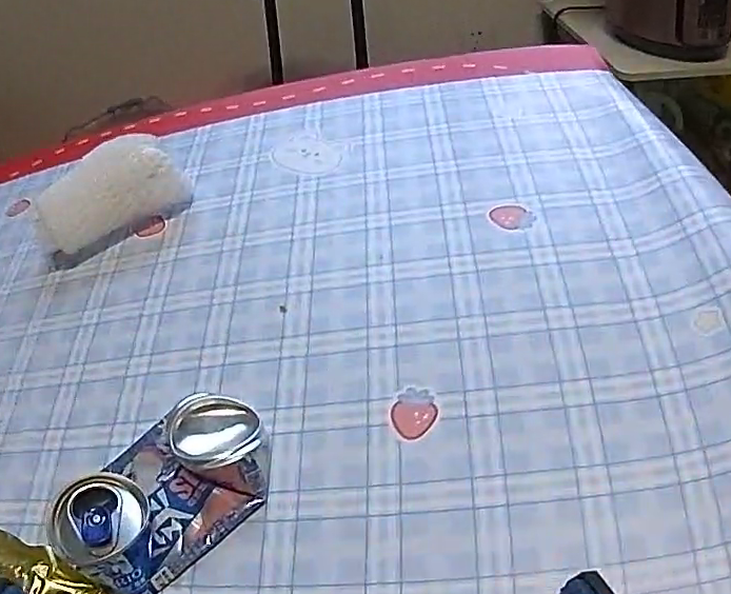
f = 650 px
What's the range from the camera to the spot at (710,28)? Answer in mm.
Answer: about 1013 mm
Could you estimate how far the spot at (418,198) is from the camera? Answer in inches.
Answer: about 17.6 in
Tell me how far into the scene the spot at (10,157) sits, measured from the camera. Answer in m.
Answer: about 1.366 m
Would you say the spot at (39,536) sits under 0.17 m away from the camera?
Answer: no
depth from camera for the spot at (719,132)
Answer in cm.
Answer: about 134.5 cm
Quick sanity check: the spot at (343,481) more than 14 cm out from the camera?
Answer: yes
